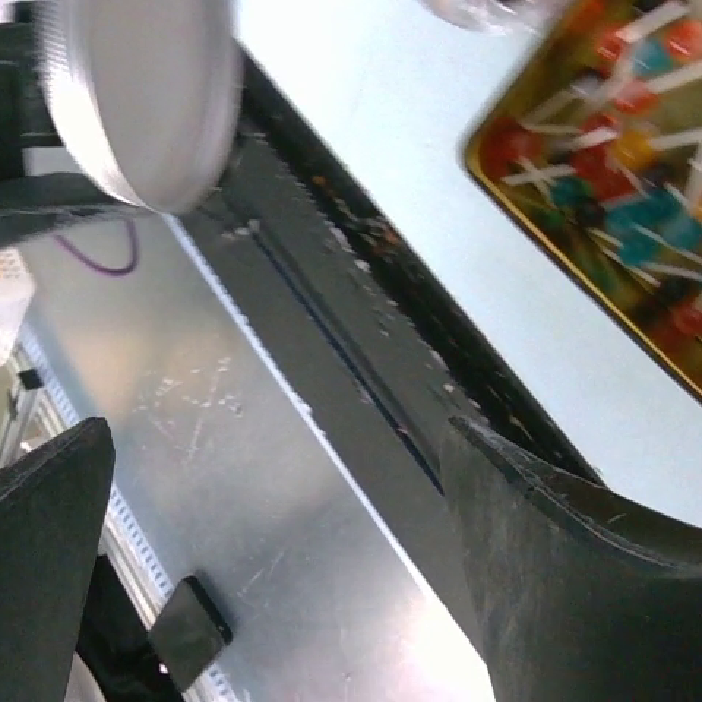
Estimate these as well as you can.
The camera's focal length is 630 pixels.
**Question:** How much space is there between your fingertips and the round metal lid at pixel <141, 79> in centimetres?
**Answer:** 8.8 cm away.

